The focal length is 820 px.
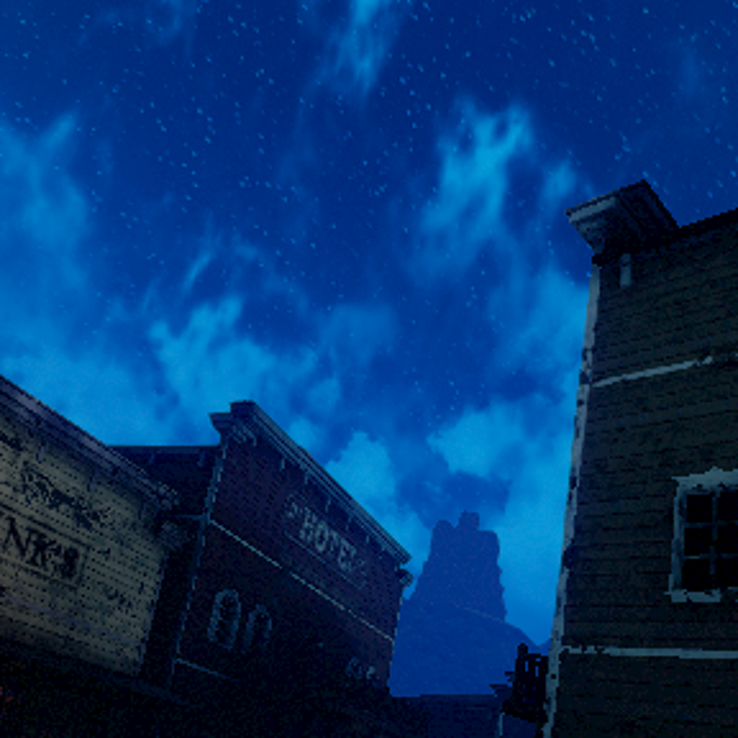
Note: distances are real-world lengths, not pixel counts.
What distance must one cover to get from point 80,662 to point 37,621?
55.1 inches

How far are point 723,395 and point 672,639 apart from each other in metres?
3.28

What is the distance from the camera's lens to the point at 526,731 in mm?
35774

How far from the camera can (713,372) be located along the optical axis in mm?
11382

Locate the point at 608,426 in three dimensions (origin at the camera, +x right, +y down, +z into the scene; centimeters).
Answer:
(341, 90, 1202)

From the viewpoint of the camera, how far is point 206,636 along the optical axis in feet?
72.2

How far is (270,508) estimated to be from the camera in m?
25.8

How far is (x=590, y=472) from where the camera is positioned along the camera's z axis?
1182 cm

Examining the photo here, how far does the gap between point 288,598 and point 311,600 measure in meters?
1.76

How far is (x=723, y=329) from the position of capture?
38.1 ft

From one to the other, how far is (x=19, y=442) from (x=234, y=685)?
1062 centimetres

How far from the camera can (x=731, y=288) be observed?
11.8m

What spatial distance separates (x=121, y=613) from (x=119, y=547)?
5.35ft

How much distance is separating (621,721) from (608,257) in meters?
6.95

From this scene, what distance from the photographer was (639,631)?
10175 mm

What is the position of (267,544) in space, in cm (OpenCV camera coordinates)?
(-327, 566, 2548)

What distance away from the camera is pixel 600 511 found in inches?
449

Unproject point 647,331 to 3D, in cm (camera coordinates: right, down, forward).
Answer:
(398, -43, 1240)
